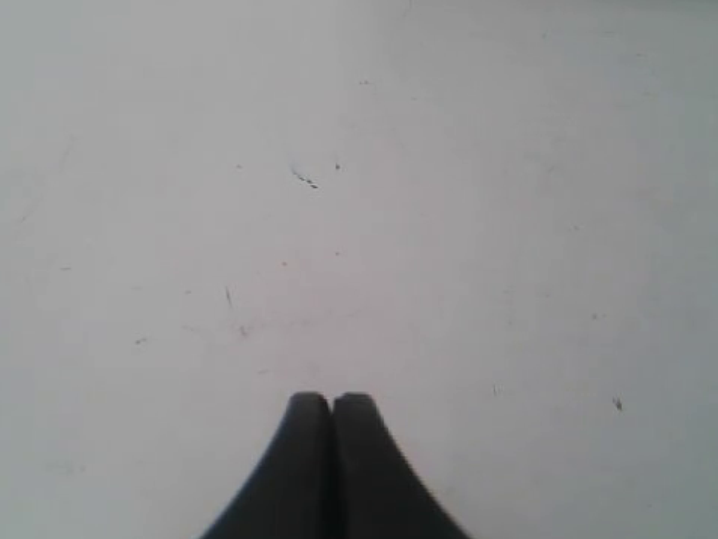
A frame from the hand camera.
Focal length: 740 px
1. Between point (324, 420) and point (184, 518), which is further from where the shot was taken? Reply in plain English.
Farther: point (184, 518)
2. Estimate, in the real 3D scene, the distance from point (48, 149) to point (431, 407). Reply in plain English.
It's about 19.9 centimeters.
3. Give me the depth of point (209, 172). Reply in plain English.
Somewhere near 31.3 centimeters.
